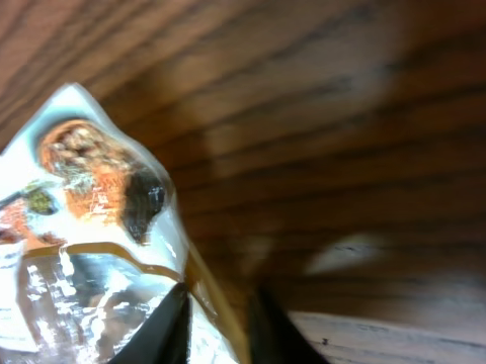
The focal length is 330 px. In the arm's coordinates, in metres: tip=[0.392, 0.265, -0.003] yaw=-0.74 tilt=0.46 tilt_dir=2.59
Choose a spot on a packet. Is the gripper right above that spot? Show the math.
Packet: pixel (58, 249)
Going straight down, the gripper lands at: (227, 285)
Offset right in the picture ≈ -0.058 m
Offset up in the picture ≈ 0.001 m
Picture right, in the arm's axes = (cos(yaw), sin(yaw)) = (cos(-0.74), sin(-0.74)) = (0.738, -0.674)
Picture up, in the arm's axes = (-sin(yaw), cos(yaw)) = (0.674, 0.738)
Move = offset right · picture right + offset up · picture up = -0.058 · (0.738, -0.674) + 0.001 · (0.674, 0.738) = (-0.042, 0.040) m
Goal = tip + move = (0.392, 0.265) + (-0.042, 0.040) = (0.350, 0.305) m
Length of the move = √((-0.042)² + 0.040²) = 0.058 m
Lined up (within 0.02 m)? 0.058 ≥ 0.02, so no
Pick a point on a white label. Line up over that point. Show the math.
White label: pixel (9, 332)
Going straight down, the gripper lands at: (227, 285)
Offset right in the picture ≈ -0.093 m
Offset up in the picture ≈ -0.051 m
Picture right, in the arm's axes = (cos(yaw), sin(yaw)) = (cos(-0.74), sin(-0.74)) = (0.738, -0.674)
Picture up, in the arm's axes = (-sin(yaw), cos(yaw)) = (0.674, 0.738)
Move = offset right · picture right + offset up · picture up = -0.093 · (0.738, -0.674) + (-0.051) · (0.674, 0.738) = (-0.103, 0.025) m
Goal = tip + move = (0.392, 0.265) + (-0.103, 0.025) = (0.289, 0.290) m
Length of the move = √((-0.103)² + 0.025²) = 0.106 m
Lined up already (within 0.02 m)? 0.106 ≥ 0.02, so no
